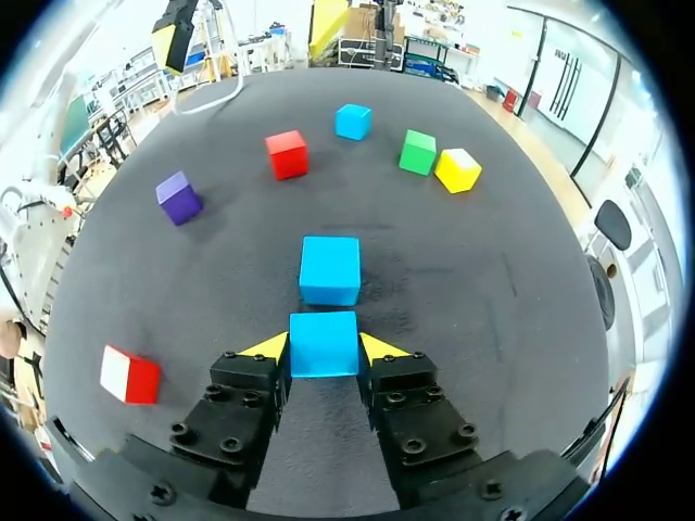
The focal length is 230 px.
Input: Camera distance of the blue cube at (324, 343)?
Output: 9.2 centimeters
Input: Depth of the point at (211, 174) from the viewer?
Output: 20.1 centimeters
Input: how far is it the point at (285, 201) to the point at (482, 354)
Output: 18.5 centimeters
Input: Is the point at (482, 354) or is the point at (285, 201) the farther one from the camera?
Output: the point at (285, 201)
Input: Could you tell me how far apart the point at (241, 341) and the blue cube at (324, 343) really are?
Output: 6.0 centimeters
Input: I'd like the distance from the camera to the point at (464, 80).
Output: 257.1 centimeters
Input: Quick one: depth of the point at (325, 193)?
Output: 18.4 centimeters
